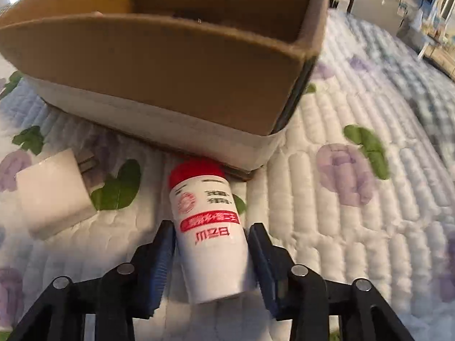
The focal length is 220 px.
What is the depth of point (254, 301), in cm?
10.5
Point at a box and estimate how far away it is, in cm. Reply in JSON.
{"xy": [187, 44], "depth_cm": 5.8}
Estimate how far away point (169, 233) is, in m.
0.104
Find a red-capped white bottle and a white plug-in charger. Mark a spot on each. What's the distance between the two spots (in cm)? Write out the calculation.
Red-capped white bottle: pixel (217, 268), depth ≈ 9.2 cm
White plug-in charger: pixel (54, 200), depth ≈ 11.5 cm
Difference in the image plane ≈ 10.5 cm
Depth difference = 11.5 - 9.2 = 2.3 cm
Distance = √(difference in the image plane² + depth difference²) = √(10.5² + 2.3²) = 10.7 cm
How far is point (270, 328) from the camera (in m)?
0.095
